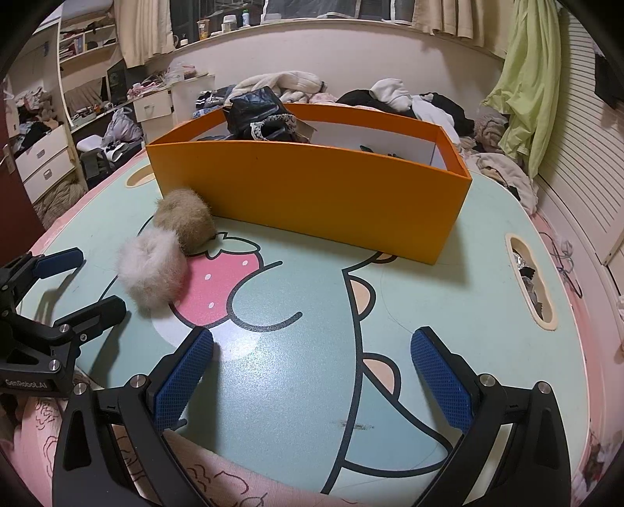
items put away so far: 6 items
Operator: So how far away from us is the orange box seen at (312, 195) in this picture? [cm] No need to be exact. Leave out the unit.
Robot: 14
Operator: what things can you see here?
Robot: there's an orange box with dark items in it, two fluffy balls, a pale green table with a cartoon design, black grippers with blue pads, curtains, drawers and piles of clothes.
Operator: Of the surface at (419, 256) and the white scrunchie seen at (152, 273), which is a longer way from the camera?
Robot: surface at (419, 256)
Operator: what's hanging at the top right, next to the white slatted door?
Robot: a light green curtain
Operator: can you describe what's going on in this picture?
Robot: black robot grippers reach over a pale green cartoon-print table holding an open orange box and two fluffy balls, in a cluttered bedroom with clothes piled around.
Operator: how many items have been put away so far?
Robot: 6 items
